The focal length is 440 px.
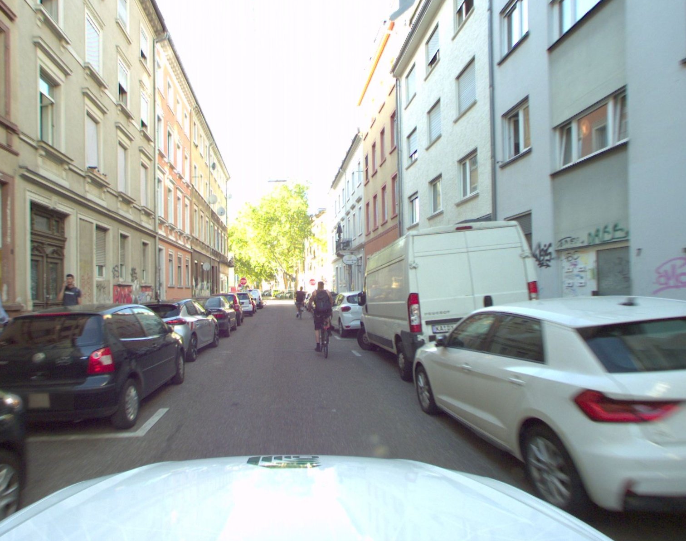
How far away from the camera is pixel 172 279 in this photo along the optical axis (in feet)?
78.2

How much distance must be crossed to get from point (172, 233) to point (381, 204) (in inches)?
471

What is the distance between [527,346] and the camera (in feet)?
12.2

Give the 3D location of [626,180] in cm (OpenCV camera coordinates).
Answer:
(468, -148, 831)

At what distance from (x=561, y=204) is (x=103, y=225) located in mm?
13267

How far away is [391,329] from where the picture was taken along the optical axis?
838 cm

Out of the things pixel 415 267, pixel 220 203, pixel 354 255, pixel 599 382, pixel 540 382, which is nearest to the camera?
pixel 599 382

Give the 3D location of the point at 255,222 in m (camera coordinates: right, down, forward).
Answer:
(-15.35, -8.09, 74.60)

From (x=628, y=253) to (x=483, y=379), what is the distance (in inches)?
216

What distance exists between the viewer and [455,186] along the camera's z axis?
15336 mm

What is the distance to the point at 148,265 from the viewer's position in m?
19.3

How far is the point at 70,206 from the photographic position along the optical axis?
11723 millimetres

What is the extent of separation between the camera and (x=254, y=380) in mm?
7296

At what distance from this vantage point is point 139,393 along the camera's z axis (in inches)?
204

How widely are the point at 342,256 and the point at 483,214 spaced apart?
25.4 meters

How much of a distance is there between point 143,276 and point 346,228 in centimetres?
2234

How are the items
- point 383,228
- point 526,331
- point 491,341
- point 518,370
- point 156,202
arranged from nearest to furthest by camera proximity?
point 518,370 → point 526,331 → point 491,341 → point 156,202 → point 383,228

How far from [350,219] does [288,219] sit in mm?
39259

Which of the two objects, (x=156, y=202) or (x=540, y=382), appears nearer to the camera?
(x=540, y=382)

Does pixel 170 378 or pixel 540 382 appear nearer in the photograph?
pixel 540 382

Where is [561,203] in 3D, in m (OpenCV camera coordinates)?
(4.43, -1.37, 10.04)

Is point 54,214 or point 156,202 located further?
point 156,202

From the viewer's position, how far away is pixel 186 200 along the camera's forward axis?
27633 mm
